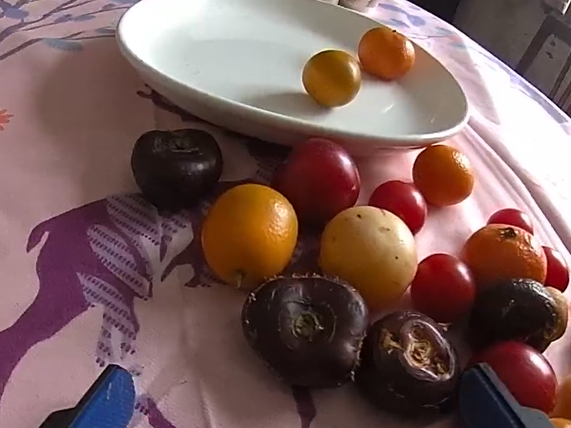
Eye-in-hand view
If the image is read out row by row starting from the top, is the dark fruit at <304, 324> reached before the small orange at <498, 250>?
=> no
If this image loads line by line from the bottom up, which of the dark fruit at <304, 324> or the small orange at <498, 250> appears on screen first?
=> the dark fruit
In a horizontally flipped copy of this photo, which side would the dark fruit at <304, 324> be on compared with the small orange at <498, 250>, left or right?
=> right
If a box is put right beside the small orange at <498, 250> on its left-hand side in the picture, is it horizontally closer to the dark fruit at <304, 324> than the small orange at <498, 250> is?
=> yes
